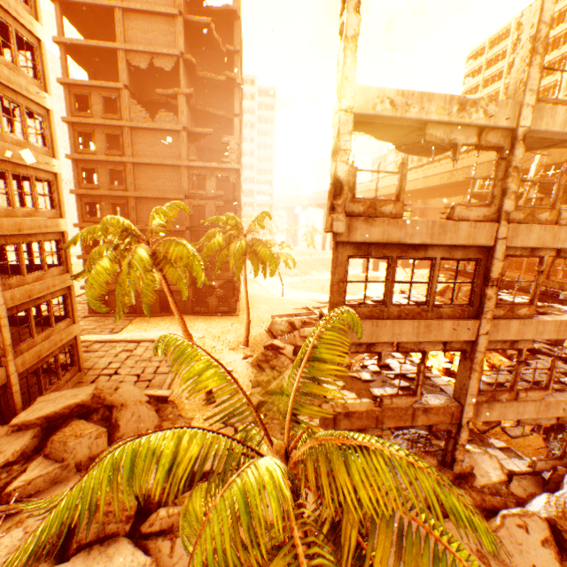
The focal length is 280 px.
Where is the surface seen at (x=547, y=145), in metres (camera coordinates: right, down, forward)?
(8.87, -4.64, 9.54)

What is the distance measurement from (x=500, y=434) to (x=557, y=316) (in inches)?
269

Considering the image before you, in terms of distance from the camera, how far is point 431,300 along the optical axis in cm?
871

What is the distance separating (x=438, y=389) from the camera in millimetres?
10633

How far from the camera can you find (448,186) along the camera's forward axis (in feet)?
132

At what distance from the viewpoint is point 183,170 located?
2762 cm

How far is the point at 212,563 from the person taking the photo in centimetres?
194

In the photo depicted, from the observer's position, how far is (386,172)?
306 inches

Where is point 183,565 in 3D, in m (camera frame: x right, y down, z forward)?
(-2.86, 8.10, 8.14)

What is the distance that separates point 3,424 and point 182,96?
2748cm

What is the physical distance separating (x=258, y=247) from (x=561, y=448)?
63.5ft

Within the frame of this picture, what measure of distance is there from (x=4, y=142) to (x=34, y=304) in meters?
7.07

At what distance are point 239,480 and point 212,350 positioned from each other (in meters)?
19.9

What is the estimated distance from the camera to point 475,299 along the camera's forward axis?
29.2ft

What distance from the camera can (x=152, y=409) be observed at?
12.5 meters

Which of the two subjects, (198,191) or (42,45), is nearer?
(42,45)

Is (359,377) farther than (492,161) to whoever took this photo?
No

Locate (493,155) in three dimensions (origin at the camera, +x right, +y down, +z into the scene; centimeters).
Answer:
(2240, -1363, 3019)

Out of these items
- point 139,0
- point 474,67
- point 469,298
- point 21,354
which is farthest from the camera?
point 474,67

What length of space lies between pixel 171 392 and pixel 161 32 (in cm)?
3041

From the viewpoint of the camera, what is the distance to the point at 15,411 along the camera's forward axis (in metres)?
12.2

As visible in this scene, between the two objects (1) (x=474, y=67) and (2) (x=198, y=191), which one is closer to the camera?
(2) (x=198, y=191)

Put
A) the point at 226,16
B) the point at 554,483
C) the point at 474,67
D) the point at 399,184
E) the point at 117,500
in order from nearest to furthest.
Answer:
the point at 117,500
the point at 399,184
the point at 554,483
the point at 226,16
the point at 474,67
